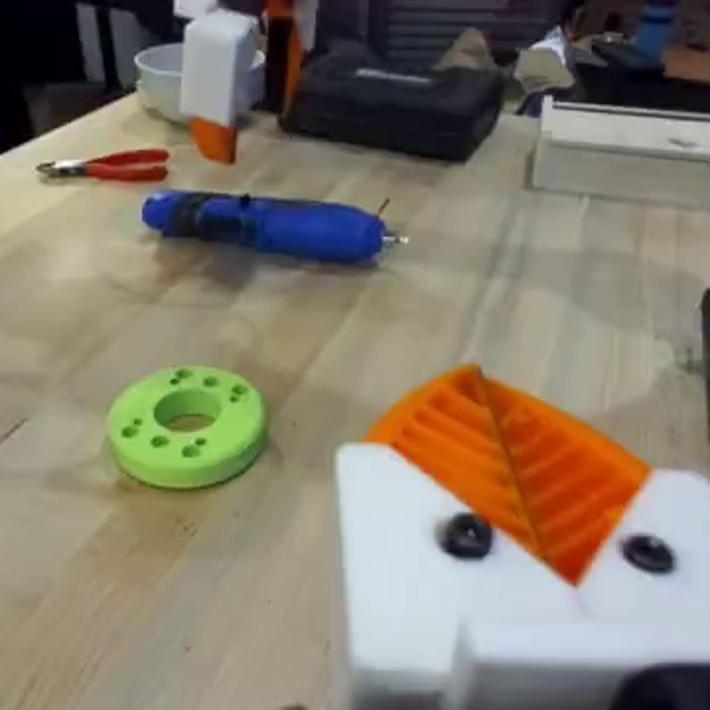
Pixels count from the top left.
**Question:** What's the actual width across the blue screwdriver, in centimetres?
**Answer:** 4.3cm

**Question:** Measure the blue screwdriver for me, longest side. [centimetres]
**Answer:** 22.7cm

**Question:** Now determine: the blue screwdriver or the black case at 423,115, which is farther from the camera?
**Answer:** the black case

